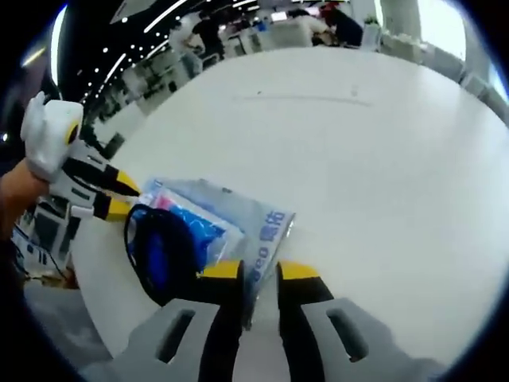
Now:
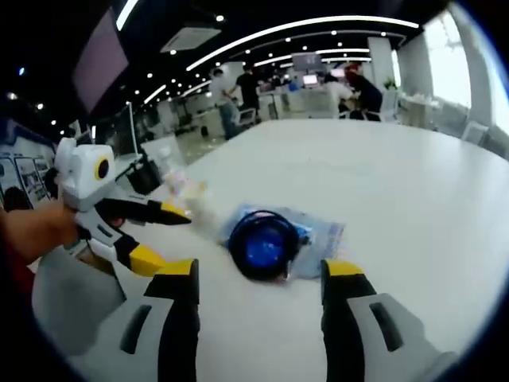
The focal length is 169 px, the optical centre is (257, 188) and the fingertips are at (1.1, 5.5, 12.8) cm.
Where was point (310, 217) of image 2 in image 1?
[240, 198]
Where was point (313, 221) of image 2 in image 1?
[246, 206]
